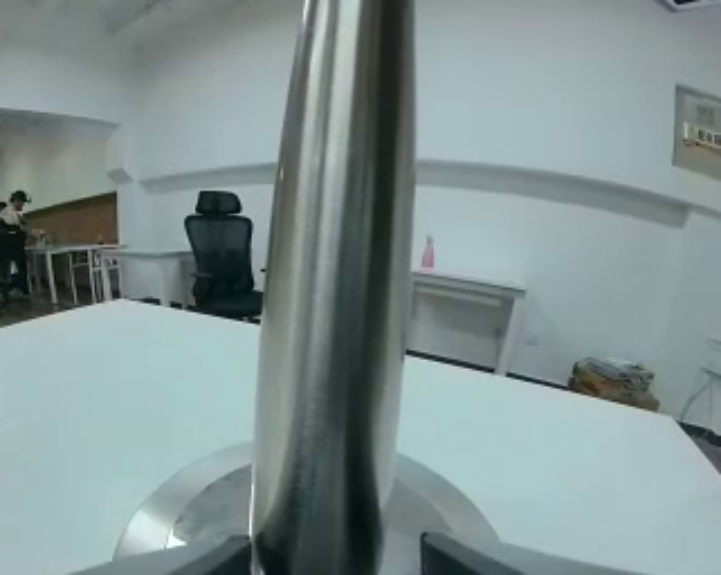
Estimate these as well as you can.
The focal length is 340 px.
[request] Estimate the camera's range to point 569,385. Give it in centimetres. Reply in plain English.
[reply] 206 cm, roughly.
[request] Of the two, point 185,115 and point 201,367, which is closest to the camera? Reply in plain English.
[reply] Point 201,367, by the look of it.
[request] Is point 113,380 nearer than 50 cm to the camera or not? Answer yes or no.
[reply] Yes
